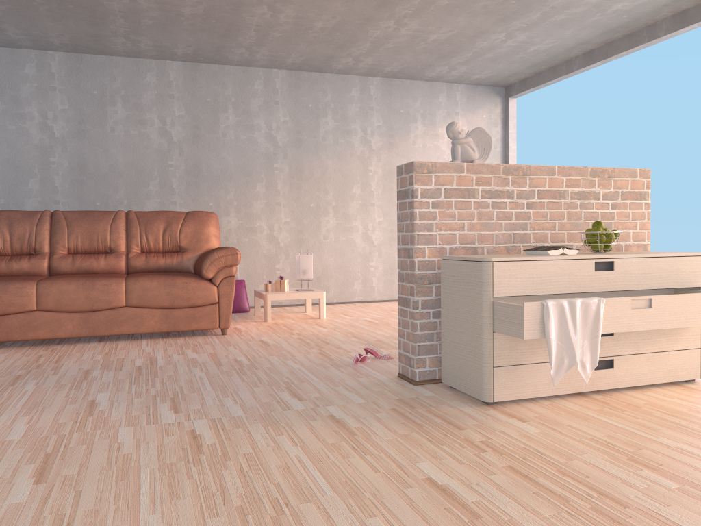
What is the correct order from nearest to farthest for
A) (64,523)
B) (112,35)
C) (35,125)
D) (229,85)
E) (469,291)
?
(64,523), (469,291), (112,35), (35,125), (229,85)

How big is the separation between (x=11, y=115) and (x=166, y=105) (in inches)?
53.9

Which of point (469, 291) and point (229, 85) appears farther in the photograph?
point (229, 85)

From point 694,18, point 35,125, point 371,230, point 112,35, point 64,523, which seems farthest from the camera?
point 371,230

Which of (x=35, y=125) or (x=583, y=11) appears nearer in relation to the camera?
(x=583, y=11)

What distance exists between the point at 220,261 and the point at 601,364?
2.74 metres

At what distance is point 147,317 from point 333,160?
295cm

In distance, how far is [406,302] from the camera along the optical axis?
2.95 meters

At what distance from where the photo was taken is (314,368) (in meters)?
3.28

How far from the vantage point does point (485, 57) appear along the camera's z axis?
235 inches

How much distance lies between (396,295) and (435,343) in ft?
12.8

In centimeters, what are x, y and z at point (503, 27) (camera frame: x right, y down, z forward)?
(129, -199, 512)

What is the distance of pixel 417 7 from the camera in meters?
4.67

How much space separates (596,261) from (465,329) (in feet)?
2.16

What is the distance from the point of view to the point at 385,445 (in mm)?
2040

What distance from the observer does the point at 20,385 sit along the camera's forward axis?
9.74 feet

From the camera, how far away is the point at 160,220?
16.5ft

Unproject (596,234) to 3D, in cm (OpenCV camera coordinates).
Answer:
(116, -13, 287)

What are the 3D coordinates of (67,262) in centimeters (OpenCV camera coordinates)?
(-217, 0, 466)

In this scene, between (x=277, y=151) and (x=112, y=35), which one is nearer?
(x=112, y=35)

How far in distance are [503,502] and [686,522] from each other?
1.41 ft

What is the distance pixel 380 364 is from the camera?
3361 millimetres

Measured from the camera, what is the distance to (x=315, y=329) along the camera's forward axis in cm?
475
